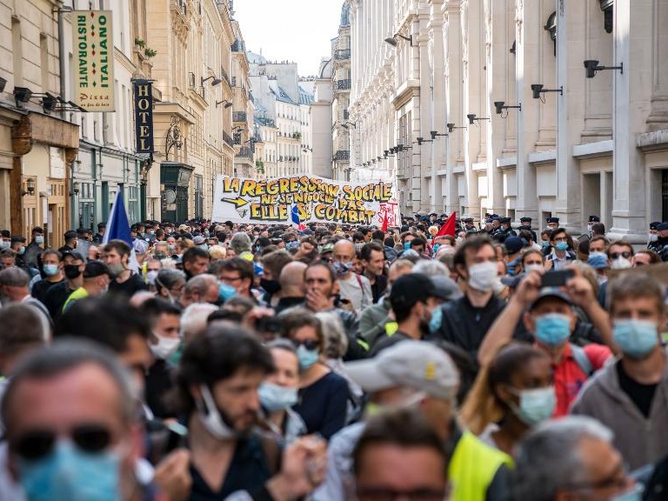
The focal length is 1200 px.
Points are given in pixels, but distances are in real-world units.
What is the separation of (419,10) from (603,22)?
28.7 metres

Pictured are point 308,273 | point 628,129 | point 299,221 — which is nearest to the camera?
point 308,273

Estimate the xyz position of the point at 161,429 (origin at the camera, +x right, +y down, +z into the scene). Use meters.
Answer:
(-0.63, 0.66, 4.40)

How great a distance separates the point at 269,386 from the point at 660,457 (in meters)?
1.67

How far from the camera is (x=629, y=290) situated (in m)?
5.61

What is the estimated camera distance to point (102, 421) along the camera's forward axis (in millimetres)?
2618

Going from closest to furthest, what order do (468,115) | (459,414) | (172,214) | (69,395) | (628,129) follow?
(69,395)
(459,414)
(628,129)
(468,115)
(172,214)

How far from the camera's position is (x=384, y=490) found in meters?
3.27

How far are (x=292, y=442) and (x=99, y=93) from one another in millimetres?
24173

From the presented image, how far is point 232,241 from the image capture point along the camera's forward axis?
51.7 feet

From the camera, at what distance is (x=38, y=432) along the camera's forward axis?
2595 millimetres

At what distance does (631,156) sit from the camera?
21769 mm

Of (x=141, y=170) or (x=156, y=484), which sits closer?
(x=156, y=484)

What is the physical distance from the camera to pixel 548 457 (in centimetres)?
348

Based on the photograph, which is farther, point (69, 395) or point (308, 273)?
point (308, 273)

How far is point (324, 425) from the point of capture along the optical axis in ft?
19.3

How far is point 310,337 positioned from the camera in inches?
243

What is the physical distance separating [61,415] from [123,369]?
0.26 m

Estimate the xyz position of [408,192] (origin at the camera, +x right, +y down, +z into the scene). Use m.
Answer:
(3.83, -2.98, 61.77)

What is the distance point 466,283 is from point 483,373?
2511 mm

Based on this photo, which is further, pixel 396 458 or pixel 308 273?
pixel 308 273

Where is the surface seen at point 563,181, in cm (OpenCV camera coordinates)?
(515, -156, 2694)

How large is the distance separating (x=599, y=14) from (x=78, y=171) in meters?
13.5
